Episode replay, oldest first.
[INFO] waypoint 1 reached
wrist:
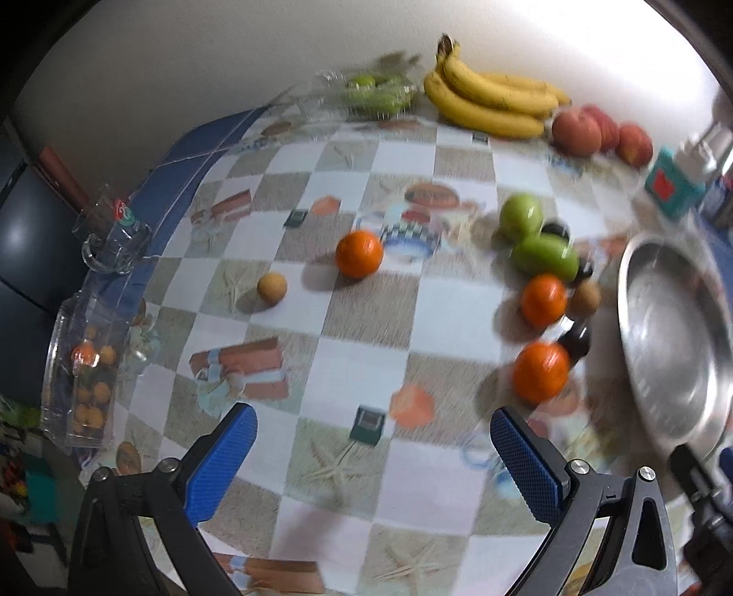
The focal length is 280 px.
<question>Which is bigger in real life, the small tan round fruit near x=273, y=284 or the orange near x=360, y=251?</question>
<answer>orange</answer>
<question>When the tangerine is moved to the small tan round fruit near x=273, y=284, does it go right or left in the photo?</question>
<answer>left</answer>
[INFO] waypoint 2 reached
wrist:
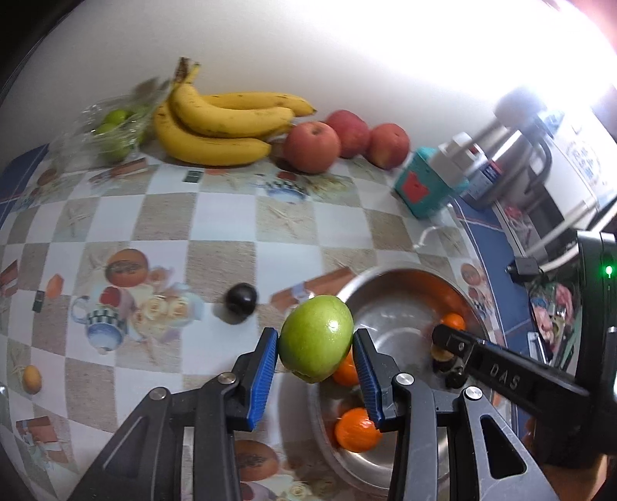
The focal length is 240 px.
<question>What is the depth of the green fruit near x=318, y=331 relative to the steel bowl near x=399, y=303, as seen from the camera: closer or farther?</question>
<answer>closer</answer>
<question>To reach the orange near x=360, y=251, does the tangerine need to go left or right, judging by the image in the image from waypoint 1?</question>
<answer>left</answer>
